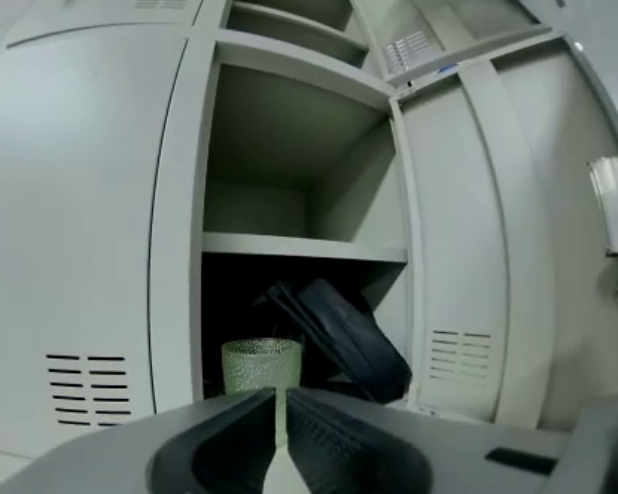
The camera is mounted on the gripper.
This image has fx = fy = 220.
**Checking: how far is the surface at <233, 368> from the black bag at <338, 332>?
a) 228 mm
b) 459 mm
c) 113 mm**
c) 113 mm

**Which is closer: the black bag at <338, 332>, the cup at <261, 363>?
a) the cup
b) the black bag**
a) the cup

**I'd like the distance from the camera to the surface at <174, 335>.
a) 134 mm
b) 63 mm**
a) 134 mm

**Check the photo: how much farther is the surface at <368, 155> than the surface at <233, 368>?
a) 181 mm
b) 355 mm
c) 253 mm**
c) 253 mm

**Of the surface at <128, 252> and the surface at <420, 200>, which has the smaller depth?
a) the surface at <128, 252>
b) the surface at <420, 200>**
a) the surface at <128, 252>

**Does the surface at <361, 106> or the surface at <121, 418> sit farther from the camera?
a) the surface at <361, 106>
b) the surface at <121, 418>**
a) the surface at <361, 106>

